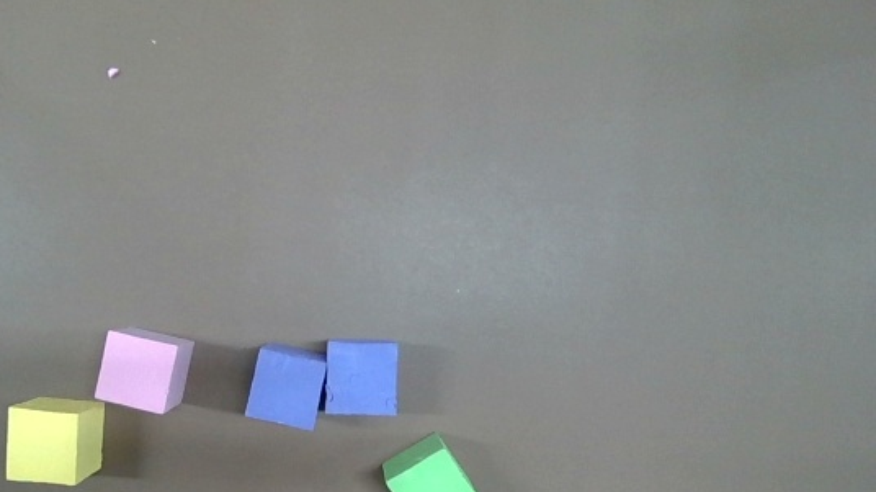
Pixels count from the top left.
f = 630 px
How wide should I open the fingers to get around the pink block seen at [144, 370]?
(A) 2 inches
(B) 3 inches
B
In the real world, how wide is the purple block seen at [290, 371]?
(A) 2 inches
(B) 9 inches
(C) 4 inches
A
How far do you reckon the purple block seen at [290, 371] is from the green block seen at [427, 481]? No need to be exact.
6 inches
